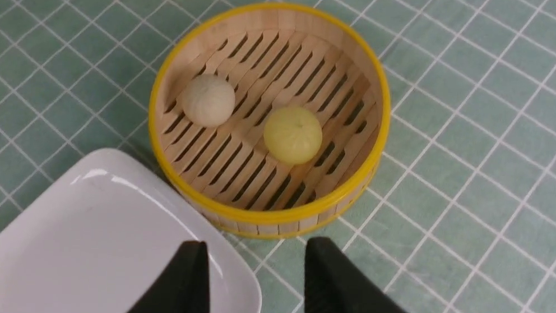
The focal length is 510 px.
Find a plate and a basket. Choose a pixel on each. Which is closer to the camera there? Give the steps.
Plate: pixel (55, 280), depth ≈ 48.3 cm
Basket: pixel (292, 57), depth ≈ 54.1 cm
Comparison: 48.3 < 54.1
Answer: plate
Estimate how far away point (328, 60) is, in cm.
53.2
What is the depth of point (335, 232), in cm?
48.2
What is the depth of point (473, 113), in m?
0.52
